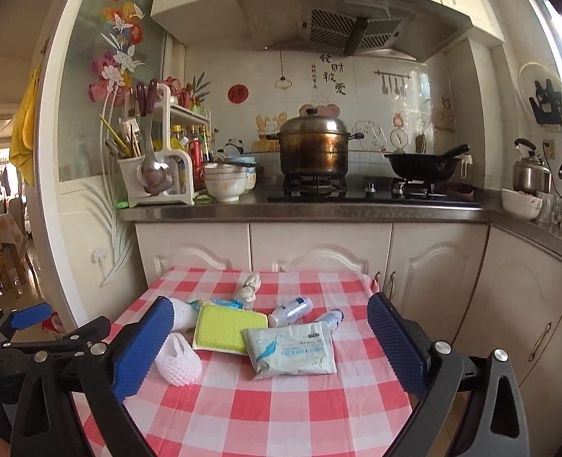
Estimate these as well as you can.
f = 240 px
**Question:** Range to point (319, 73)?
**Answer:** 38.6 inches

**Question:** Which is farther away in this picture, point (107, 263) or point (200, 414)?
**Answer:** point (107, 263)

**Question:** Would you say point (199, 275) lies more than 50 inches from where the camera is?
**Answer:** no

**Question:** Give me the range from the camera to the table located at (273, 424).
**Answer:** 9.6 inches

